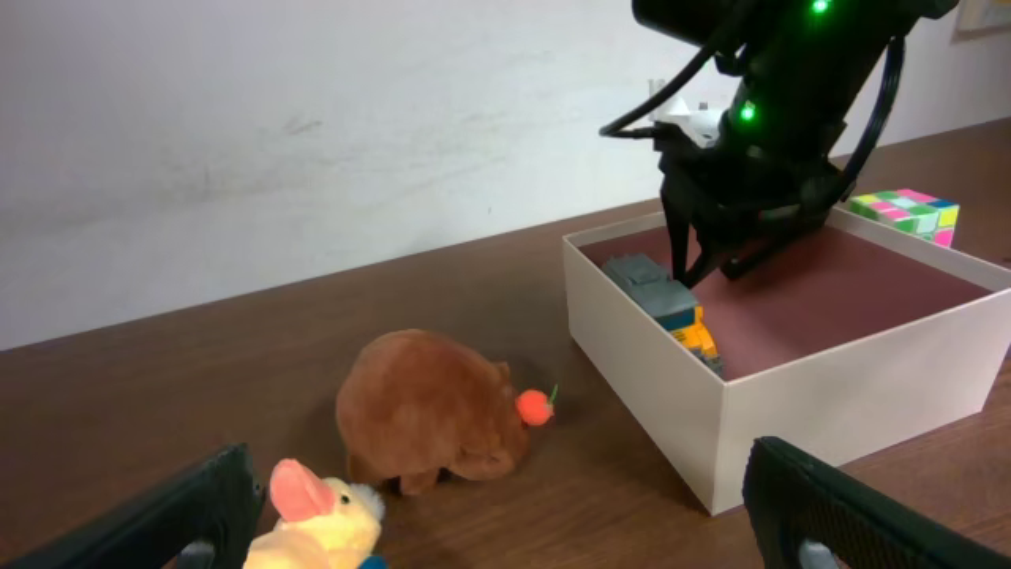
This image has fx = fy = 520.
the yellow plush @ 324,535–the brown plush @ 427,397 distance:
8.2 centimeters
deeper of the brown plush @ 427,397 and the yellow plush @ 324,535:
the brown plush
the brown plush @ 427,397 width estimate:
10.4 centimeters
